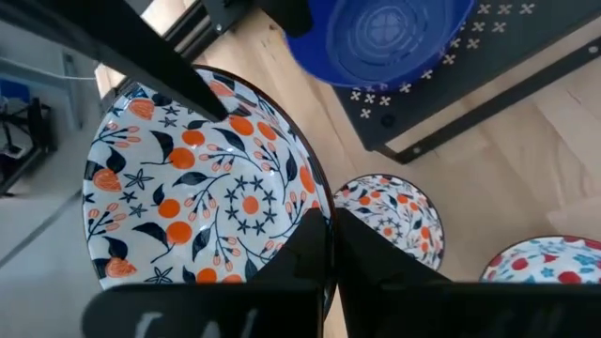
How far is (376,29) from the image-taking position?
221mm

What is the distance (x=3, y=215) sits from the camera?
111.45 inches

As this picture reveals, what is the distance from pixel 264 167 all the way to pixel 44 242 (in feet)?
10.326

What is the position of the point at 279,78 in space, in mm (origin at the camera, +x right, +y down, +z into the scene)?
(-34, -132, 429)

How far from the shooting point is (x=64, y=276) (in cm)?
226.4

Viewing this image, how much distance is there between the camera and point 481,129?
305 mm

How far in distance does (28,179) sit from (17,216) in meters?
0.356

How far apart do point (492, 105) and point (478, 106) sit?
12 mm

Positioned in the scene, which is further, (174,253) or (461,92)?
(461,92)

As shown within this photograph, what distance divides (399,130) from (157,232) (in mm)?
165

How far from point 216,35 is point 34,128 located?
279.1cm

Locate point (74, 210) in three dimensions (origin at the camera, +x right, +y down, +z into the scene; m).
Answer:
(-1.727, 0.292, 2.275)

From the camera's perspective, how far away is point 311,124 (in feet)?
1.308

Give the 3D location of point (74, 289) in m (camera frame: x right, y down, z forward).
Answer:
(-1.658, 0.852, 2.181)

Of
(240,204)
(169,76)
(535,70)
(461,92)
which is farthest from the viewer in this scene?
(535,70)

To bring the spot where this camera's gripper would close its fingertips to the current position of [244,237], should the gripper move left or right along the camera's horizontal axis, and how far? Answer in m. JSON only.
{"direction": "left", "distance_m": 0.041}

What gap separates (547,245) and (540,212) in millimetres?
57

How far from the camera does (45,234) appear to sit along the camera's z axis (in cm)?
244.6

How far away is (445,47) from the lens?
16.9cm

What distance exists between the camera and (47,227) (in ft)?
8.027

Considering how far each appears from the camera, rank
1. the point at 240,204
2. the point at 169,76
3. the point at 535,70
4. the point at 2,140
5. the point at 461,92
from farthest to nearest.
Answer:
the point at 2,140, the point at 535,70, the point at 461,92, the point at 240,204, the point at 169,76

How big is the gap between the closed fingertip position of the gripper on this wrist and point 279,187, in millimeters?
46

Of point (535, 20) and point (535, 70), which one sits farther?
point (535, 70)

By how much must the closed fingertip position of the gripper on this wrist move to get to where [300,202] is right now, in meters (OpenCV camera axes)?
(-0.011, -0.006, 0.026)

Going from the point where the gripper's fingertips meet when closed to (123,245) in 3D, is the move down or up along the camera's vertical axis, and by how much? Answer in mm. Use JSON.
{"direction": "down", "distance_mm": 19}

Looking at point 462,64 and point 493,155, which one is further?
point 493,155

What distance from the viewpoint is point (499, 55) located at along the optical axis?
0.607 ft
